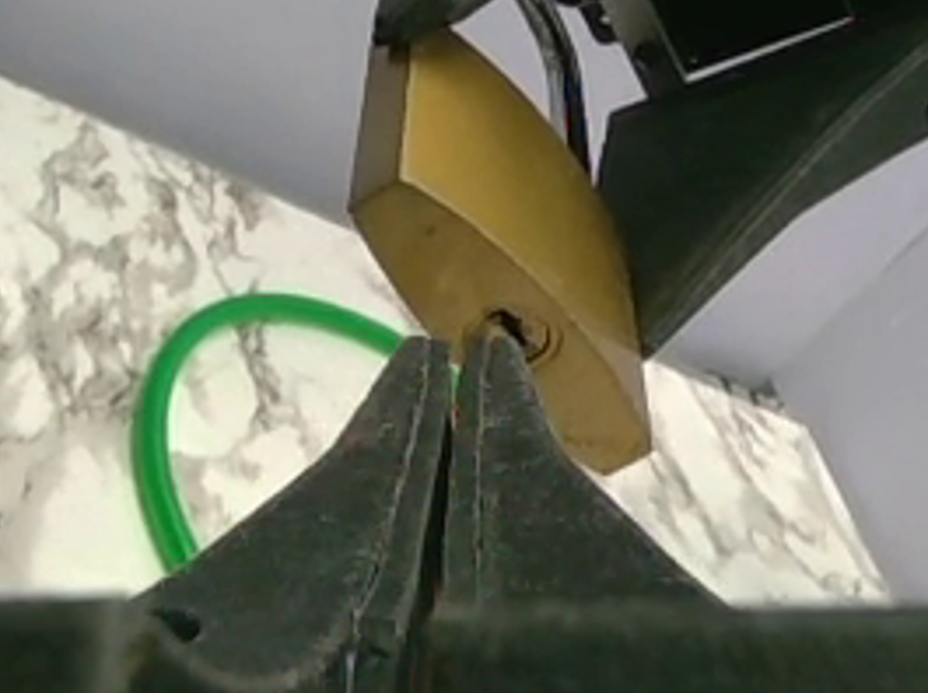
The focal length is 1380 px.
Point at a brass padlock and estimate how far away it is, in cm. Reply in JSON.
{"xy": [488, 229], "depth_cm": 17.0}
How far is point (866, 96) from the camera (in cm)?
22.9
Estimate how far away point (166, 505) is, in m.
0.544
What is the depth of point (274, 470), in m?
0.608
